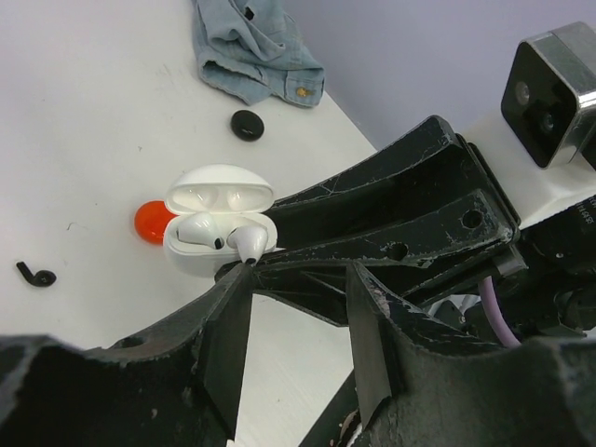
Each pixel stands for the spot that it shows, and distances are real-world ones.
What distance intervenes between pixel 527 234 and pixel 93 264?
1.166 feet

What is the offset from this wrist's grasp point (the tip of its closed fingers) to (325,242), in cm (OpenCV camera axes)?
(1.2, -1.0, 1.3)

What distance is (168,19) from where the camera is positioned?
1.832ft

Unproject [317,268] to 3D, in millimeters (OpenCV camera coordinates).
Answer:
(6, 21, 163)

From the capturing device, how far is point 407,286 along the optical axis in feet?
0.553

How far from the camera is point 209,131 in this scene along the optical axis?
19.36 inches

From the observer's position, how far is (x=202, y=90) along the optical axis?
1.714 ft

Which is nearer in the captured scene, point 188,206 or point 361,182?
point 188,206

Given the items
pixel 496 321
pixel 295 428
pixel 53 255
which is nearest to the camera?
pixel 496 321

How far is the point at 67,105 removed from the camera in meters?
0.405

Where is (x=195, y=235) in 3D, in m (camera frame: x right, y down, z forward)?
(-0.043, 0.005, 0.145)

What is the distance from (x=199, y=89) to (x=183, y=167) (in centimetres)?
14.5

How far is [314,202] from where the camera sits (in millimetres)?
174

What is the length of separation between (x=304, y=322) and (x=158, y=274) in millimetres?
171

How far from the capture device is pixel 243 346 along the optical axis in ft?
0.402

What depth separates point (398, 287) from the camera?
0.171 meters

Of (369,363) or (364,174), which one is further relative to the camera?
(364,174)

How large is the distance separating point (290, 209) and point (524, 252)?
0.152 m

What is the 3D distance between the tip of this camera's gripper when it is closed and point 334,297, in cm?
4.7

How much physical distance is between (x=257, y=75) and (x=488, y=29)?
361 mm

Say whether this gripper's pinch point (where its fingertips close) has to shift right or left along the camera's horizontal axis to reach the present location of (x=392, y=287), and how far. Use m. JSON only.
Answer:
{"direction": "right", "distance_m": 0.045}

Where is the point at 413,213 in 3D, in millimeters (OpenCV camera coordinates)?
(54, -4, 178)

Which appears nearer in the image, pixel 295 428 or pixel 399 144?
pixel 399 144

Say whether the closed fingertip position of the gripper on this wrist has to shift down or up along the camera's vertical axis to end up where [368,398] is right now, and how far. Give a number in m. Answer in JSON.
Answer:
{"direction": "down", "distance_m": 0.029}

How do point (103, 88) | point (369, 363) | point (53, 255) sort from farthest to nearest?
point (103, 88), point (53, 255), point (369, 363)

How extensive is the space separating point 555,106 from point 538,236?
0.338 feet

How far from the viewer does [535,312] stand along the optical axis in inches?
9.80
